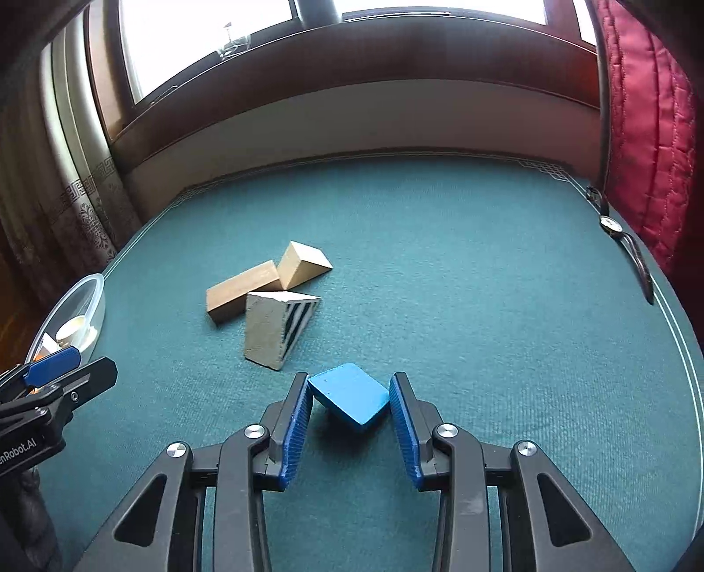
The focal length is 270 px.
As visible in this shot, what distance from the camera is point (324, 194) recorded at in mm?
297

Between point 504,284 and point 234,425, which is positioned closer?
point 234,425

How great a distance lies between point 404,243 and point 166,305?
0.226m

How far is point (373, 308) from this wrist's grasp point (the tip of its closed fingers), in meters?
0.056

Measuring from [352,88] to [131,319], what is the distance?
0.429m

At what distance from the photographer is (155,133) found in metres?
0.379

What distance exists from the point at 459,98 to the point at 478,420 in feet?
1.383

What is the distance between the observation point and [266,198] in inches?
12.80

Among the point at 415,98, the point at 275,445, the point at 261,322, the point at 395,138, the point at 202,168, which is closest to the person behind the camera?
the point at 275,445

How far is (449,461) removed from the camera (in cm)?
6.7

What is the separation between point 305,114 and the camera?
35.7cm

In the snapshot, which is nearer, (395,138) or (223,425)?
(223,425)

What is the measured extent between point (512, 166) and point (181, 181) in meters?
0.645

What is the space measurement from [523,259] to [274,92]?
436mm

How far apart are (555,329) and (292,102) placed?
1.523 feet

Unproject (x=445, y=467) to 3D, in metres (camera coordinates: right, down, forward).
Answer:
(0.026, 0.046, 0.066)

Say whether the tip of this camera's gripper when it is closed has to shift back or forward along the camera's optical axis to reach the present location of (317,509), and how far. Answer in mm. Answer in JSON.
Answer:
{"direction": "back", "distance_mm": 33}

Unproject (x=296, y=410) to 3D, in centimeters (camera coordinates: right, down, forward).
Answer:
(-2.1, 3.7, 9.1)

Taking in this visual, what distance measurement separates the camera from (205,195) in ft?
1.329

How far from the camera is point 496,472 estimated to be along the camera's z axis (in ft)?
0.203

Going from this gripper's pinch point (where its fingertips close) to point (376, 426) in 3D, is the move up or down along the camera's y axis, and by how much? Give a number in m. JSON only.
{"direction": "down", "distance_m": 0.020}

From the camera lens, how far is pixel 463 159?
0.320 m

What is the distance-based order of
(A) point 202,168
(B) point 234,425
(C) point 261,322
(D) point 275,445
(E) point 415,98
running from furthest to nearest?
(A) point 202,168 → (E) point 415,98 → (C) point 261,322 → (B) point 234,425 → (D) point 275,445

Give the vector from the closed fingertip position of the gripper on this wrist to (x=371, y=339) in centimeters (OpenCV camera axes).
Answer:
(0.9, -1.8, 2.6)

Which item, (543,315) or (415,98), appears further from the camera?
(415,98)

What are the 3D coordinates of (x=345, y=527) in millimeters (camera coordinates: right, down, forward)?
(-4, 95, 89)

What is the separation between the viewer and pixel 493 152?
13.27 inches
